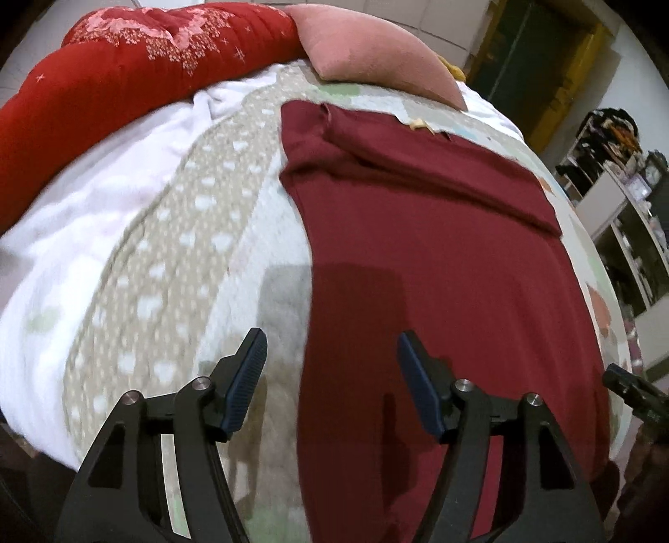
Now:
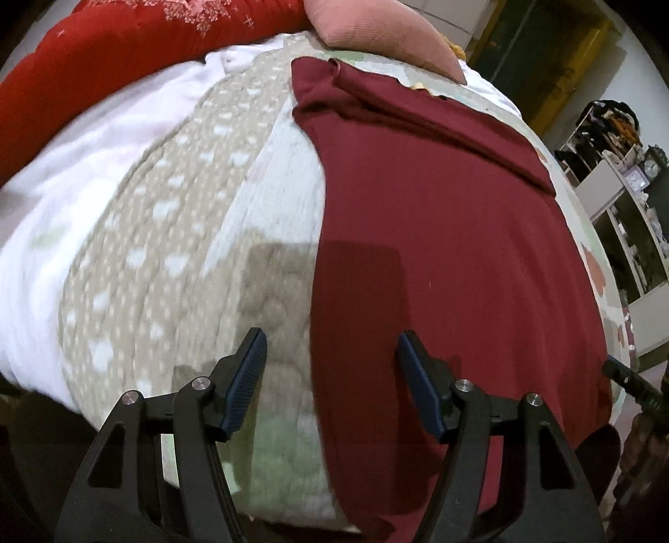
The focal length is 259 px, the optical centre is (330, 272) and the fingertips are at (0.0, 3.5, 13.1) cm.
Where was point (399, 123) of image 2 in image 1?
[396, 179]
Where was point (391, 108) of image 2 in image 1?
[388, 163]
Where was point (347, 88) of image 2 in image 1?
[338, 143]
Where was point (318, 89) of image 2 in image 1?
[308, 145]
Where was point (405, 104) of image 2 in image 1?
[403, 155]
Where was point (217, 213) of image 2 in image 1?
[200, 314]
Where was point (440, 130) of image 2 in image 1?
[442, 184]
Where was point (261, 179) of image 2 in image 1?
[244, 271]
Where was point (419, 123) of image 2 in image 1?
[419, 177]
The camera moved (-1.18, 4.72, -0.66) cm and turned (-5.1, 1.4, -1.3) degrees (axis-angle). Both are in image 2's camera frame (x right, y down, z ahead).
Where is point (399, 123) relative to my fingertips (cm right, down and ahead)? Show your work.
In image 1: (396, 179)
Lens distortion: too large to triangulate
Depth ≈ 22.7 cm
Right of the camera ≈ 7.1 cm
Down from the camera ≈ -15.4 cm
Offset = (right, down, depth) − fingertips = (7.1, -15.4, 22.7) − (0.0, 3.5, 13.1) = (7.1, -18.9, 9.6) cm
Is that point where the fingertips would close? no
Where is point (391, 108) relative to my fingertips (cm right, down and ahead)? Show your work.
In image 1: (388, 163)
Lens distortion: too large to triangulate
Depth ≈ 21.6 cm
Right of the camera ≈ 6.2 cm
Down from the camera ≈ -16.4 cm
Offset = (right, down, depth) − fingertips = (6.2, -16.4, 21.6) − (0.0, 3.5, 13.1) = (6.2, -19.9, 8.5) cm
Is that point where the fingertips would close? no
